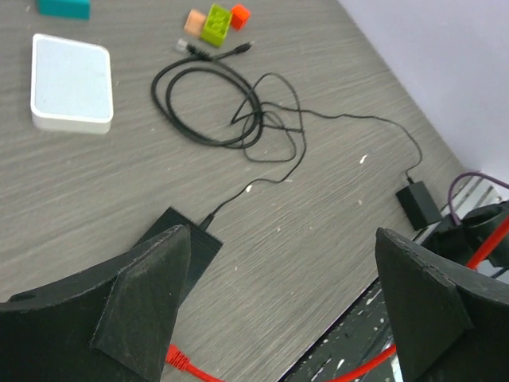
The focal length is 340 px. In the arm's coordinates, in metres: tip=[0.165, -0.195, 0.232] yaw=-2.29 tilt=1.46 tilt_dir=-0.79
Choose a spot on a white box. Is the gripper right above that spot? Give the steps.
White box: at (71, 81)
Going straight down, the gripper lands at: (164, 326)
Offset right in the image ≈ -0.141 m
Offset up in the image ≈ 0.218 m
Image right, in the arm's axes = (cos(yaw), sin(yaw)) = (cos(-2.29), sin(-2.29)) = (-0.659, -0.752)
Image up, in the arm's axes = (-sin(yaw), cos(yaw)) = (0.752, -0.659)
Move = offset right × image right + offset up × image up = -0.141 × (-0.659, -0.752) + 0.218 × (0.752, -0.659) = (0.257, -0.038) m
Goal = tip + move = (0.165, -0.195) + (0.257, -0.038) = (0.422, -0.233) m
Length of the move = √(0.257² + (-0.038)²) = 0.260 m
Lined up (within 0.02 m)? 0.260 ≥ 0.02, so no
